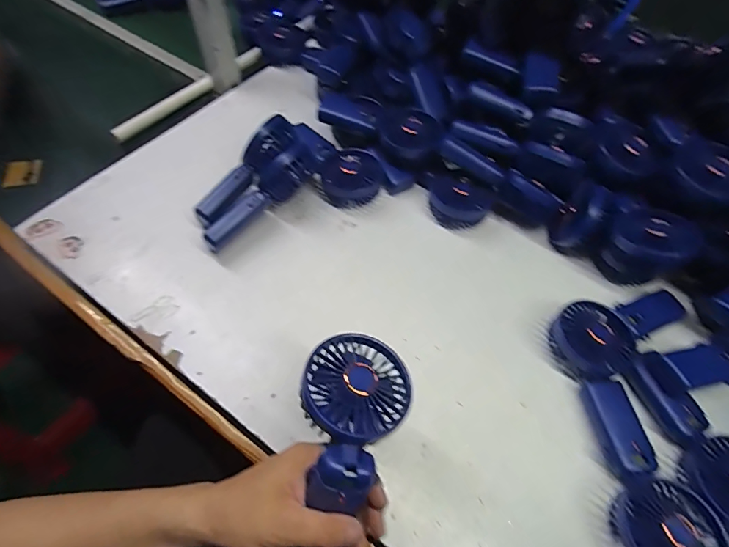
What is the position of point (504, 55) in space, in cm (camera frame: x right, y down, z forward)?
(20.2, -31.5, 59.9)

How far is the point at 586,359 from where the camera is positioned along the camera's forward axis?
17.98 inches

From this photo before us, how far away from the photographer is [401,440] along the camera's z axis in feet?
1.38

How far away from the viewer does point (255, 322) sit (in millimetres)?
486

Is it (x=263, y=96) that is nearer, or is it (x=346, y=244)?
(x=346, y=244)

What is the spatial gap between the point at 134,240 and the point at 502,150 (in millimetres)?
502

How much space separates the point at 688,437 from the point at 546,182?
33.2 cm

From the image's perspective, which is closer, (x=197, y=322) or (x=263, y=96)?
(x=197, y=322)

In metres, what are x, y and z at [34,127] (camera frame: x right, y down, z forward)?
(-0.555, -0.245, 0.697)

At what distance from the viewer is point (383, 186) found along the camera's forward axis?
603mm

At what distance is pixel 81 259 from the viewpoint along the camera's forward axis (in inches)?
20.63

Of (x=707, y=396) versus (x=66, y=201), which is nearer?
(x=707, y=396)

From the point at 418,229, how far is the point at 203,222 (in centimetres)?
28.6

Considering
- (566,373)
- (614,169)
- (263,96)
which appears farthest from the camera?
(263,96)

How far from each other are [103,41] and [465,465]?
1005mm

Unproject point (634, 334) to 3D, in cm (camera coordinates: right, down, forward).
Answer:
(31.6, 7.2, 48.5)

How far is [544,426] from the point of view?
0.44m

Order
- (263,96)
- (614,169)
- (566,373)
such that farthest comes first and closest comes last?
(263,96) → (614,169) → (566,373)

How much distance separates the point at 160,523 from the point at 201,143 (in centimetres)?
52.9

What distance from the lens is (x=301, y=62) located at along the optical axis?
75.7 cm

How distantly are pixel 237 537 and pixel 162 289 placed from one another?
12.17 inches

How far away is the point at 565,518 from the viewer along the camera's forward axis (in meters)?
0.39

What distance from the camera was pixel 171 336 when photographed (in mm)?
468
